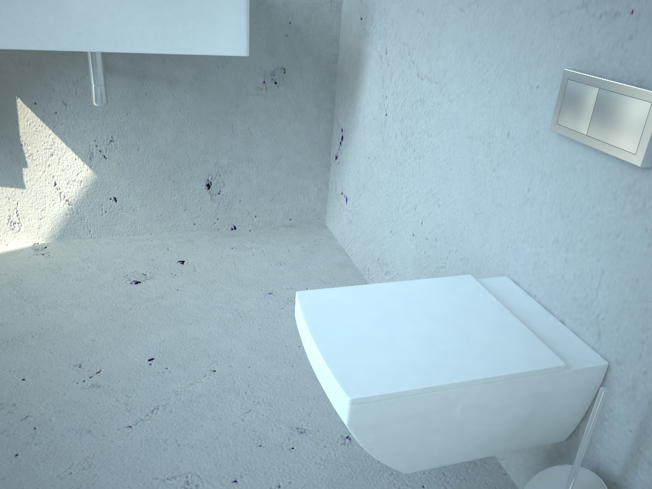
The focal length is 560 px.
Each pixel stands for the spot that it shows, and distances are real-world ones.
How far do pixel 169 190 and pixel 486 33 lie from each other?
126 centimetres

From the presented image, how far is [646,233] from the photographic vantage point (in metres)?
0.80

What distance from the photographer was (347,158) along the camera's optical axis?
1963 mm

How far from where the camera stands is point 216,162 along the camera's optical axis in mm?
2012

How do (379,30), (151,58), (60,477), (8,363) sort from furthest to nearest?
(151,58), (379,30), (8,363), (60,477)

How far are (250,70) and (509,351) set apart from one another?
139 cm

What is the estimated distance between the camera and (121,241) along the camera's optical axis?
1994 millimetres

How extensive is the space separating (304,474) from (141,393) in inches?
17.3

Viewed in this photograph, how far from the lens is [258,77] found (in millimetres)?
1927

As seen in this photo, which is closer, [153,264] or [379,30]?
[379,30]

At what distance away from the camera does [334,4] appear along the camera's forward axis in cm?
190

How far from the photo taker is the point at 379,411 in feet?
2.54

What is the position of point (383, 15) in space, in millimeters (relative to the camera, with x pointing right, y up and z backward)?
(163, 647, -1595)

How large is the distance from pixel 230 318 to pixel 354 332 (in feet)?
2.60

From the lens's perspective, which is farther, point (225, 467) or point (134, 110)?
point (134, 110)

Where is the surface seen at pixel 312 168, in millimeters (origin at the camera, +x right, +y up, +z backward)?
(-52, 287, -2132)

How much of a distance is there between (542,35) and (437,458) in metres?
0.73

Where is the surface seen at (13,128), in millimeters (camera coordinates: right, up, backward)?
(-981, 363, -1774)

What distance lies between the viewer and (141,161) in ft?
6.35

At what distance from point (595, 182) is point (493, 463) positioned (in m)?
0.64

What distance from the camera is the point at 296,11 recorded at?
1869mm

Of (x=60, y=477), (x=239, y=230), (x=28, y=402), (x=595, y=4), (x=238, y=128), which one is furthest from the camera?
(x=239, y=230)

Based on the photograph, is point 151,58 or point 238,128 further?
point 238,128
